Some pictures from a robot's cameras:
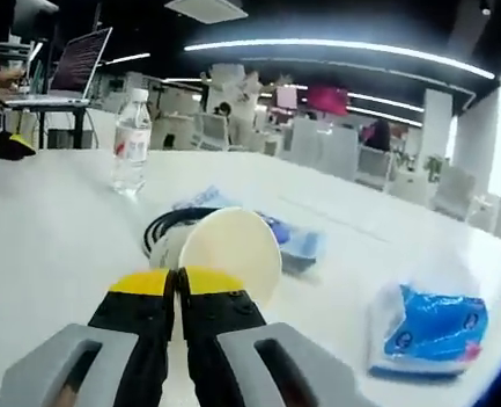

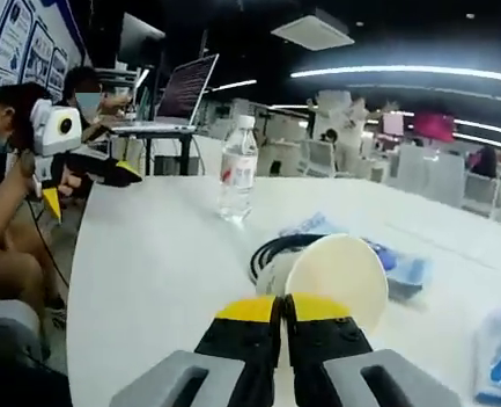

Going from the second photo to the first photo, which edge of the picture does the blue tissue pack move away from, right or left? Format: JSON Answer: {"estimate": "right"}
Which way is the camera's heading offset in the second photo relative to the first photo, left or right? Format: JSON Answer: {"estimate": "left"}
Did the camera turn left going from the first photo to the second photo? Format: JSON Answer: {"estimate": "yes"}
